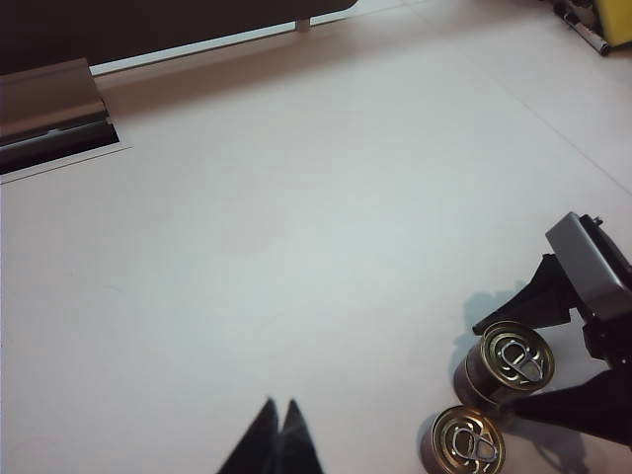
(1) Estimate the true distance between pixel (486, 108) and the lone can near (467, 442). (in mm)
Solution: 457 millimetres.
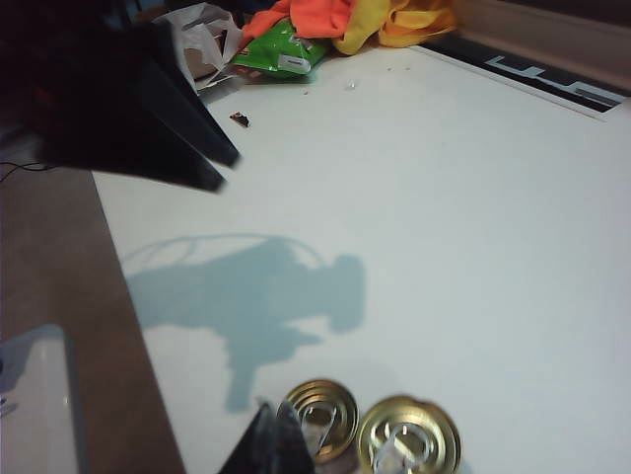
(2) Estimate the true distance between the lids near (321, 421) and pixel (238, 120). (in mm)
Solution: 517 millimetres.
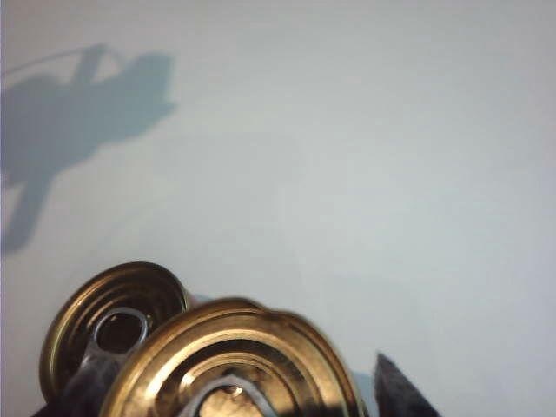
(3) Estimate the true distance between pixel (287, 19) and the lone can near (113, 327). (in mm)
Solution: 243 millimetres.
